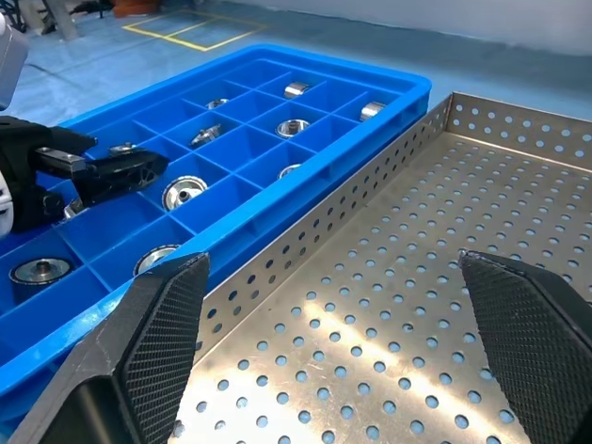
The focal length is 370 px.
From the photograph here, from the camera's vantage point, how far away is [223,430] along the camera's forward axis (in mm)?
198

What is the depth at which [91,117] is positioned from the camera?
353 millimetres

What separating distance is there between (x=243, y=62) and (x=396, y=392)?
418 mm

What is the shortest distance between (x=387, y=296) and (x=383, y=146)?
0.150 meters

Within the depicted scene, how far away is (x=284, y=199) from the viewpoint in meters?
0.260

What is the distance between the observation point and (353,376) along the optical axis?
8.54 inches

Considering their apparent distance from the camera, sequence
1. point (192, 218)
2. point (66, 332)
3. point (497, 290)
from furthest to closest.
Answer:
point (192, 218)
point (66, 332)
point (497, 290)

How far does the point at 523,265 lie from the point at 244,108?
38.7cm

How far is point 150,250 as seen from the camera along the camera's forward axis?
25.6 cm

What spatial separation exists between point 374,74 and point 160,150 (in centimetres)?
23.5

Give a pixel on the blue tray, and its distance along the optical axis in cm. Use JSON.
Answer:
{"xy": [392, 87], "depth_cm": 38.6}

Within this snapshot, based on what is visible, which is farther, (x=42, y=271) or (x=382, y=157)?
(x=382, y=157)

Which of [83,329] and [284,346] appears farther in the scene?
[284,346]

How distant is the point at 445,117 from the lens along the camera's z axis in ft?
1.310

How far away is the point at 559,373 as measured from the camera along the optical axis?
0.213ft

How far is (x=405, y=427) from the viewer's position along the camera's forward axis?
195 mm

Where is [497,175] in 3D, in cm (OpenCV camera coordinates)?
(19.0, -4.4, 34.9)

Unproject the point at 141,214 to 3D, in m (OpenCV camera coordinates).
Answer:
(-0.127, -0.007, 0.303)
